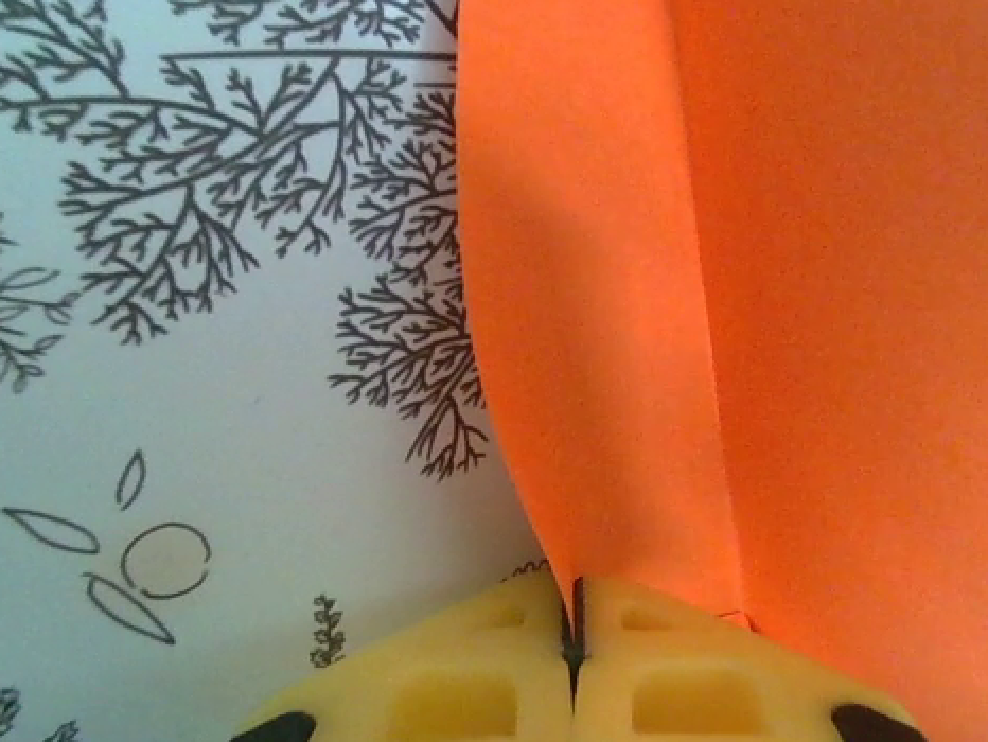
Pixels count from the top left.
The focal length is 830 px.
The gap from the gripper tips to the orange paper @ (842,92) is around 6.4 centimetres.
